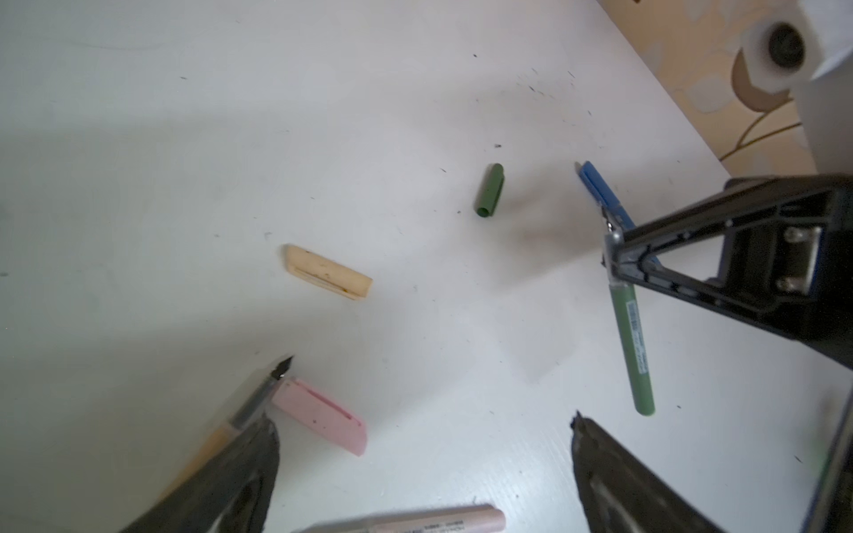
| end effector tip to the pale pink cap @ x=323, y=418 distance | 10cm |
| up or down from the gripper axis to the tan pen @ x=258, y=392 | down |
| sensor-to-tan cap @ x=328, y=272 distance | 20cm |
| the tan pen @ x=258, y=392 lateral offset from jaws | 9cm left |
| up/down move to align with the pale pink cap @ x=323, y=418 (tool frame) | 6cm down |
